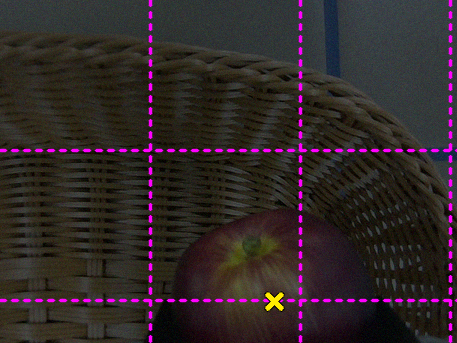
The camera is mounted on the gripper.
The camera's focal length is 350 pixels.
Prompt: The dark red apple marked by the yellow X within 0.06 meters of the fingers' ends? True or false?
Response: True

